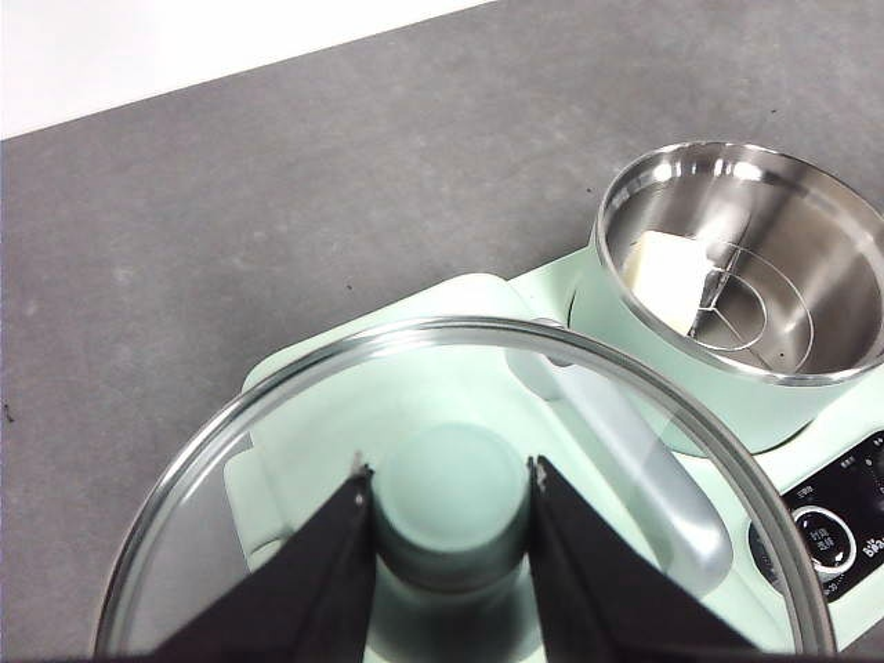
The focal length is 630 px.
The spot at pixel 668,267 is 113 mm above the tabletop.
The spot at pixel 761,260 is 89 mm above the tabletop.
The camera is 370 mm above the tabletop.
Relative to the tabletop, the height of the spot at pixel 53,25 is 83 mm.
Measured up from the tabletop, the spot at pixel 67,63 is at 49 mm.
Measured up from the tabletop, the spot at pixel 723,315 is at 64 mm.
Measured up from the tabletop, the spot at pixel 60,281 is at 0 mm.
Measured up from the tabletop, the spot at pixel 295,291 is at 0 mm.
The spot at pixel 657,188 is 127 mm above the tabletop.
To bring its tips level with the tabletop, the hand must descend 251 mm.
